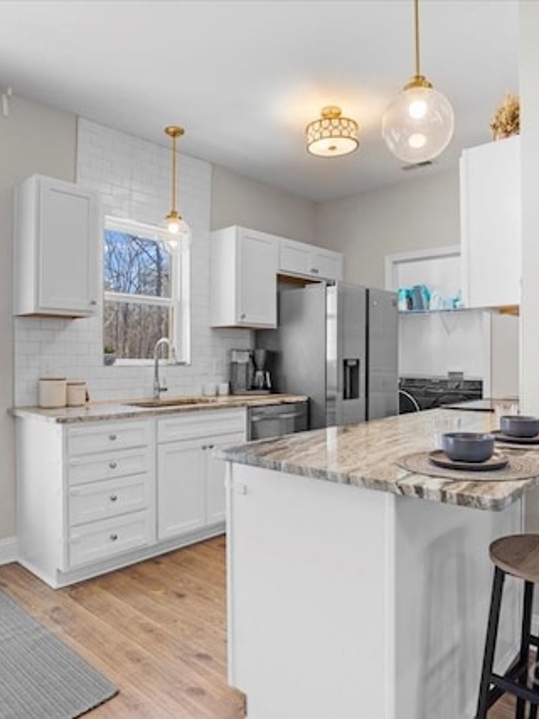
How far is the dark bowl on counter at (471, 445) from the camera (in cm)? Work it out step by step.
Opposite edges: (441, 446), (494, 448)
True size ≈ 14.1 cm
Size in the image = √((494 − 441)² + (448 − 446)²) = 53 px
Focal length ≈ 540 px
Distance = focal length × true size ÷ size in the image = 540 × 14.1 ÷ 53 = 143.7 cm
